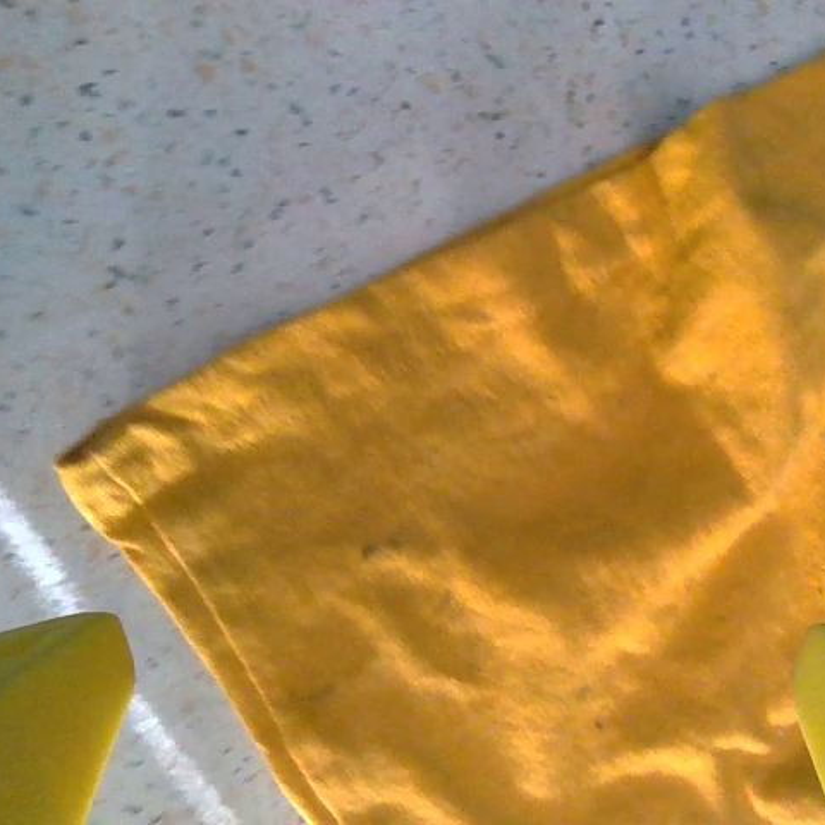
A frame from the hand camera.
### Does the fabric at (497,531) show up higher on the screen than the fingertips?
Yes

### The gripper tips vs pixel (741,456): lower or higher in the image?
Lower

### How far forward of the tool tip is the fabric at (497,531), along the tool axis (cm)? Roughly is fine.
6 cm

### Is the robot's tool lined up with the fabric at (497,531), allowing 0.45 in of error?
No

